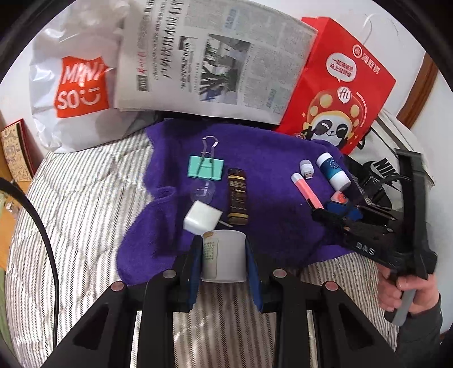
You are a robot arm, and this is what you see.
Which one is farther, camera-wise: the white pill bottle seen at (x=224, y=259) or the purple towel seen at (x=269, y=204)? the purple towel
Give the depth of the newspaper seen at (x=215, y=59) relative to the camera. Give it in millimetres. 182 millimetres
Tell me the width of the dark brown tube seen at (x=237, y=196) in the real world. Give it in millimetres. 23 millimetres
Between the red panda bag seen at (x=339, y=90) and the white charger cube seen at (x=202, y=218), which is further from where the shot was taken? the red panda bag
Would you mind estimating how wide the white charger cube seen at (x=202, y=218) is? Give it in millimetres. 29 millimetres
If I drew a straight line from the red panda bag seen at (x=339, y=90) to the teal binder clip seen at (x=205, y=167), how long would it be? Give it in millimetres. 280 millimetres
